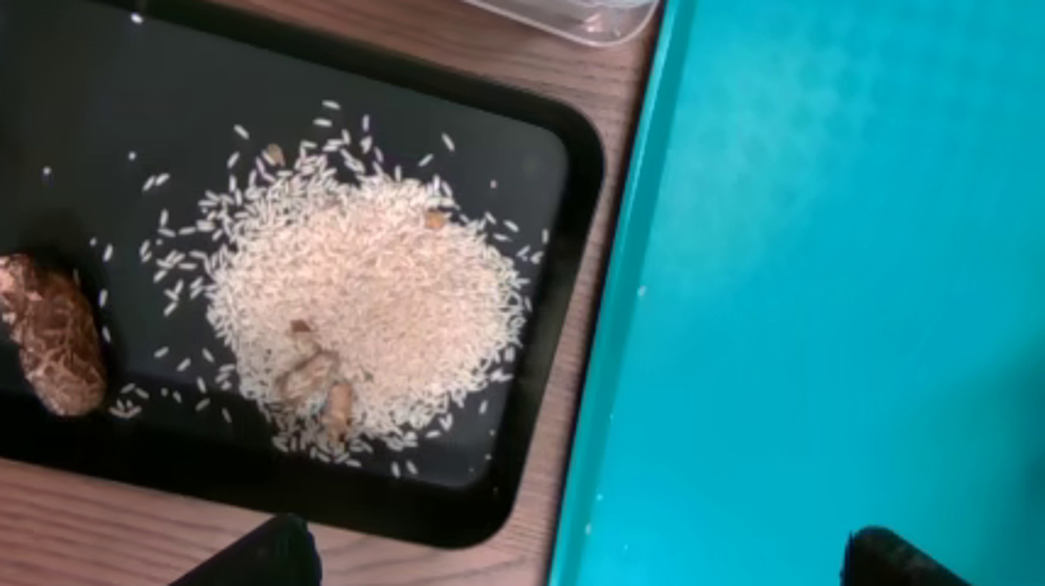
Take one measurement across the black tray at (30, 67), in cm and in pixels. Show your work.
True size ≈ 19.8 cm
Opposite edges: (116, 476), (244, 15)
Size in pixels = √((244 − 116)² + (476 − 15)²) = 478 px
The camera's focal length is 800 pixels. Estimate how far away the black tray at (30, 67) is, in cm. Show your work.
Depth = focal length × true size / size in pixels = 800 × 19.8 / 478 = 33.1 cm
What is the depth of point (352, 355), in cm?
34.1
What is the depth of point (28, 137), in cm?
31.6
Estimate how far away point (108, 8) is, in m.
0.312
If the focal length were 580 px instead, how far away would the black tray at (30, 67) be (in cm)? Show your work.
Depth = focal length × true size / size in pixels = 580 × 19.8 / 478 = 24.0 cm
